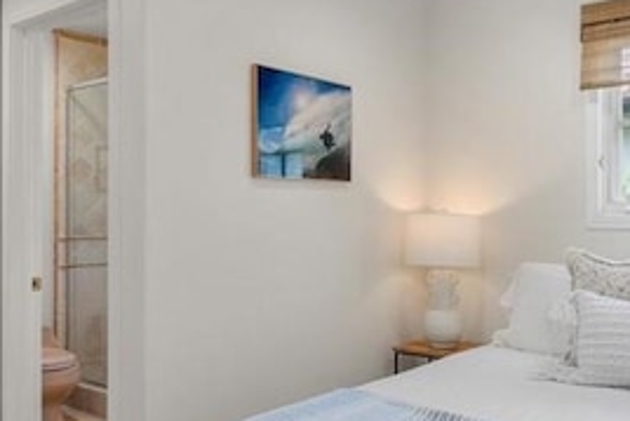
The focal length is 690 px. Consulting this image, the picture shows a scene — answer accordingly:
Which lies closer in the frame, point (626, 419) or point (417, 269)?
point (626, 419)

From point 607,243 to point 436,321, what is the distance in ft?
3.15

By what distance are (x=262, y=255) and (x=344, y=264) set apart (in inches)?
23.1

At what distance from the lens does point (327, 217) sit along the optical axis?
3.35 meters

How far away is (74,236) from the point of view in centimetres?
463

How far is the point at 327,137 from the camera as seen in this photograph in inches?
131

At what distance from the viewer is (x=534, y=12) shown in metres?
3.54

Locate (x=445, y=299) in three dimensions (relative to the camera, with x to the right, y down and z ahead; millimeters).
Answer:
(718, 487, 3693)

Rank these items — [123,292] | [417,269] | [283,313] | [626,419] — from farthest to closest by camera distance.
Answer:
[417,269] > [283,313] > [123,292] > [626,419]

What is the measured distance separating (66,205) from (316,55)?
2192 millimetres

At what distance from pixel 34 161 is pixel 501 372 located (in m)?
2.23

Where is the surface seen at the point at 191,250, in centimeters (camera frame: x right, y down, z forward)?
(-46, 16, 271)

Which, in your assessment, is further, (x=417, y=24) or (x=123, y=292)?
(x=417, y=24)

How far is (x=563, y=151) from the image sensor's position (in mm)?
3420

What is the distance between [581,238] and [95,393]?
312 cm

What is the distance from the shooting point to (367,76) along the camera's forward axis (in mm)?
3619

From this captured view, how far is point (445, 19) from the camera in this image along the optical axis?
3.94m

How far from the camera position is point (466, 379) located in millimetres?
2535

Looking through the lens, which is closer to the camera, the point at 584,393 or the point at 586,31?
the point at 584,393

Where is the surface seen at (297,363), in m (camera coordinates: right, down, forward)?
(-0.07, 0.70, 3.17)

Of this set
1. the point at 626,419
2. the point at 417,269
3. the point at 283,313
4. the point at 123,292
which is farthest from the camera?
the point at 417,269

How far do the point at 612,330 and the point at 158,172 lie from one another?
68.2 inches

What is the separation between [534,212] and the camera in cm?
351
